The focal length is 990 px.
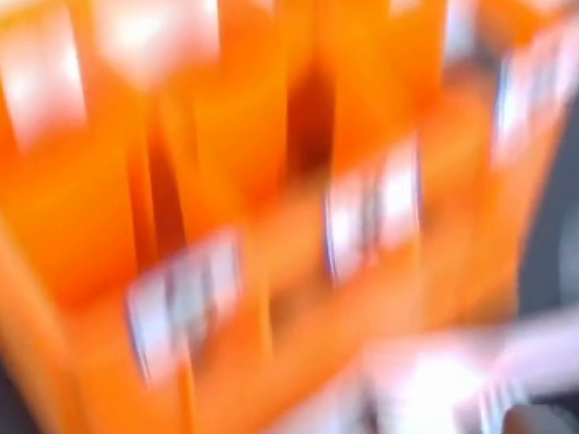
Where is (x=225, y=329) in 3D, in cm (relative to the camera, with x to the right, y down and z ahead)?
(-2.2, 3.9, 34.6)

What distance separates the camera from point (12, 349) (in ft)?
1.320

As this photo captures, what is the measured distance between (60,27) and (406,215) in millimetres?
153

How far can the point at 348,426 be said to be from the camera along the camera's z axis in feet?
1.365

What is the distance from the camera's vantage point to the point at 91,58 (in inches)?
15.69

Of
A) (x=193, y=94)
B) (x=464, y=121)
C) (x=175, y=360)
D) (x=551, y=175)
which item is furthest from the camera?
(x=551, y=175)

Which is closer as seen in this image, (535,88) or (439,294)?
(535,88)

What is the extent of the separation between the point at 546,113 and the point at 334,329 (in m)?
0.118

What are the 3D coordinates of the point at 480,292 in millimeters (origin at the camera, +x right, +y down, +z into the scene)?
(87, 35, 457)

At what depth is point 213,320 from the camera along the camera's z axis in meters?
0.336

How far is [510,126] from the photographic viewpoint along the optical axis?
0.383 metres

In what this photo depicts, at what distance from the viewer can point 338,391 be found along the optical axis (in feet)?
1.395

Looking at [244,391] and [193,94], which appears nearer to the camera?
[244,391]

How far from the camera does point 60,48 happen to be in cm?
39.1

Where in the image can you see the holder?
(246, 152)

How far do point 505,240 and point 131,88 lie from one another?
17.4 centimetres

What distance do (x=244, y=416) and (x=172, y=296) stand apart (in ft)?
0.310

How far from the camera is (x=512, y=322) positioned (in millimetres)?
466
